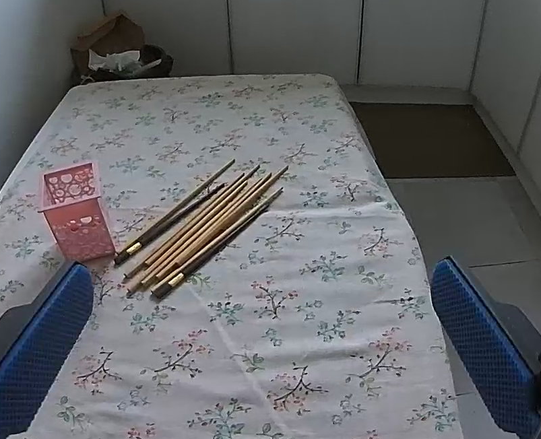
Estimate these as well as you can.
> Guess how far the spot at pixel [241, 260] is from the lens. Answer in inches. No need to be exact.
about 20 inches
> Guess how far the spot at pixel [137, 118] is from the lens. Answer in inches. No need to be exact.
about 29 inches
> Guess how far the spot at pixel [104, 50] is from the lens. Answer in inches. No need to be exact.
about 39 inches
> Guess how far the spot at pixel [433, 427] is from the lens. Answer in inches. No need to be exact.
about 13 inches
